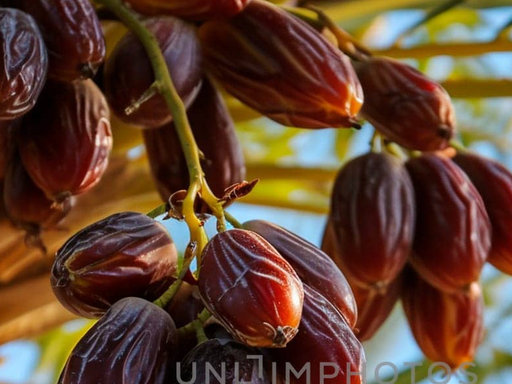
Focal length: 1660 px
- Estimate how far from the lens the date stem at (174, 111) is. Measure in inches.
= 15.4
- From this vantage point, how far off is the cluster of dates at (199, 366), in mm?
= 356
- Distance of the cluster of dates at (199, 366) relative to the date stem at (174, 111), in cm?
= 7.0
